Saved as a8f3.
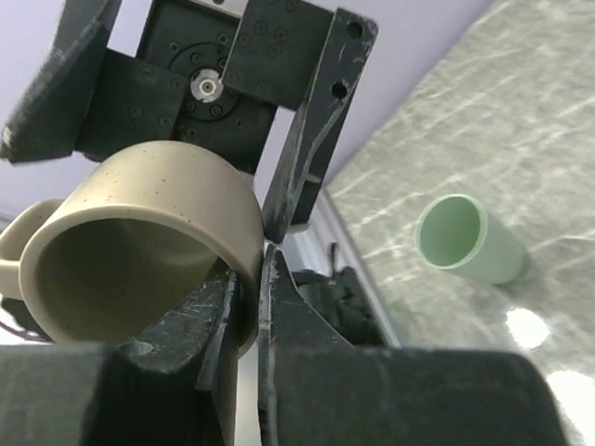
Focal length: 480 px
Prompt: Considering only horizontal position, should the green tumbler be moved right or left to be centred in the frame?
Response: left

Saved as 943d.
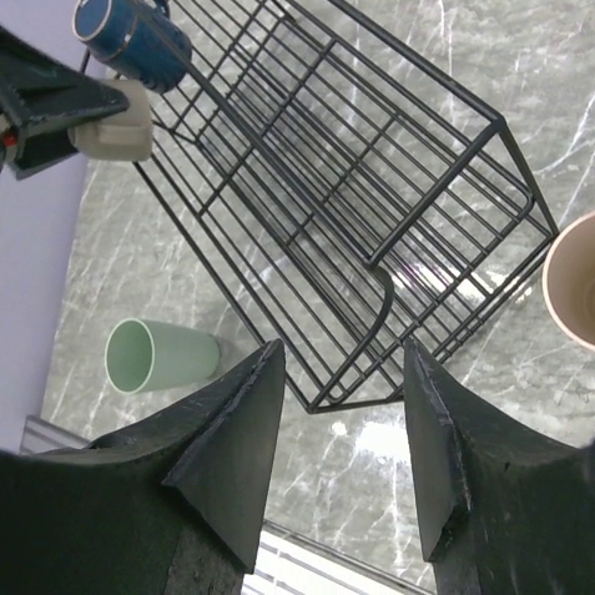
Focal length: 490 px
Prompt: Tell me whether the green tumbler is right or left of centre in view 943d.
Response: left

